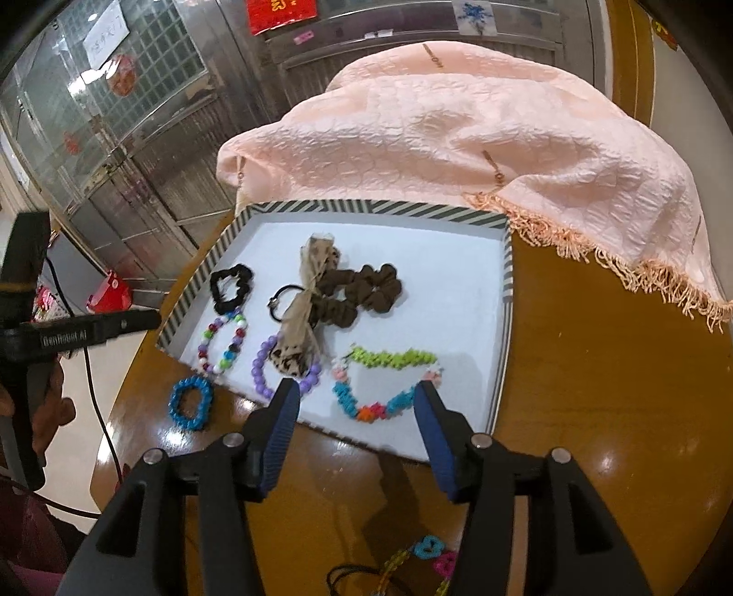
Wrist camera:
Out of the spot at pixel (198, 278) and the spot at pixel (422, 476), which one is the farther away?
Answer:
the spot at pixel (198, 278)
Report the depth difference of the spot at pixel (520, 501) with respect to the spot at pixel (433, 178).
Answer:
-17.9cm
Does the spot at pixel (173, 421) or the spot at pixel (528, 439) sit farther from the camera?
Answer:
the spot at pixel (173, 421)
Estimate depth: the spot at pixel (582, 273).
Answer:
21.8cm
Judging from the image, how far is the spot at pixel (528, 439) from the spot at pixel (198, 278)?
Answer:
37.4cm
